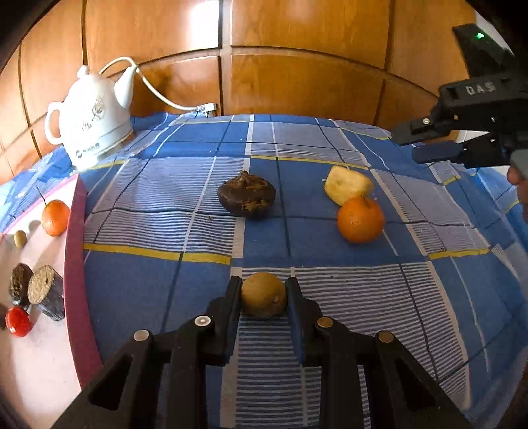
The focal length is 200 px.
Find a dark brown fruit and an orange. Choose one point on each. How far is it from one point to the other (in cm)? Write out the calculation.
Dark brown fruit: pixel (247, 194), depth ≈ 15.7 cm
Orange: pixel (360, 218), depth ≈ 13.7 cm
Difference across the image ≈ 8.7 cm
Depth difference = 15.7 − 13.7 = 2.0 cm
Total distance = √(difference across the image² + depth difference²) = √(8.7² + 2.0²) = 8.9 cm
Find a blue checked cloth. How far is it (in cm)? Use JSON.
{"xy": [148, 280], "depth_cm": 12.0}
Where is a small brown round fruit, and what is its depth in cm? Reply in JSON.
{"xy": [263, 299], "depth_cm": 10.0}
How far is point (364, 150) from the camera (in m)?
0.294
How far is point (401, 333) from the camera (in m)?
0.099
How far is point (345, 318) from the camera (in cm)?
11.0
